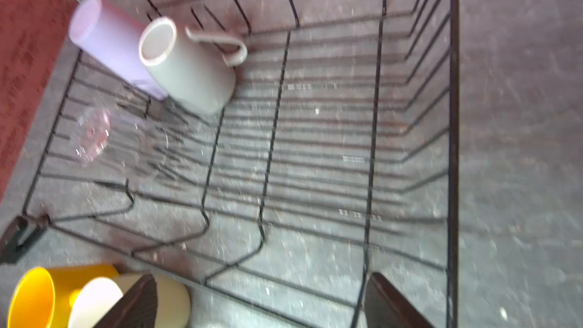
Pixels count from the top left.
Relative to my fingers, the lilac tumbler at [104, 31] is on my left.
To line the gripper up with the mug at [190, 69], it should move 76mm to the left and 17mm up.
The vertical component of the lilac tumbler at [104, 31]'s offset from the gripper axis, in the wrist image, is 50mm up.
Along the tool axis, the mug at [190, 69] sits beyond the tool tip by 236mm.
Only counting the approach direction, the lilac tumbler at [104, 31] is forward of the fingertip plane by 273mm.
